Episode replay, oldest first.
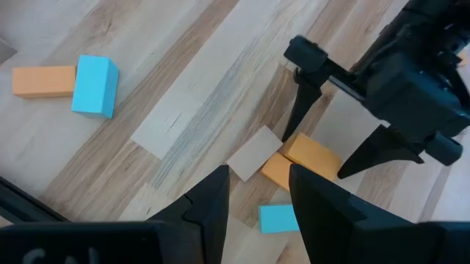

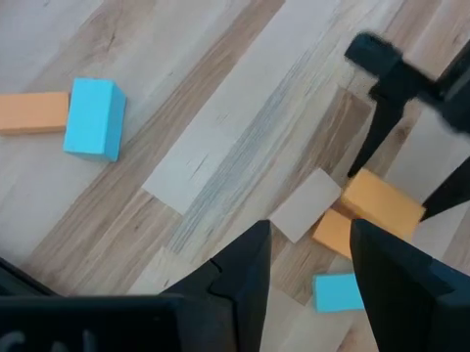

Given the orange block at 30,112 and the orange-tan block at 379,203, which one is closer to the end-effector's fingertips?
The orange-tan block.
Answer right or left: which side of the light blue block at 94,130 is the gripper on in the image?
Right.
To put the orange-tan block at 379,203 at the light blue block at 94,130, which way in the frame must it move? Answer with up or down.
Up.
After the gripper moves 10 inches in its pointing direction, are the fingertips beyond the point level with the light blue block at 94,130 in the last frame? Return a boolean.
True
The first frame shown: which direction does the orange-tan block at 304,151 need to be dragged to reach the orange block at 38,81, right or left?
Left.
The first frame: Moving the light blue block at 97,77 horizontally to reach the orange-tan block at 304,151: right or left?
Right.
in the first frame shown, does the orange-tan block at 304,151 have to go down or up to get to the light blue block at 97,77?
Up.
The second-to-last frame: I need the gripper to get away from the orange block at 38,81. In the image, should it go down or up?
Down.
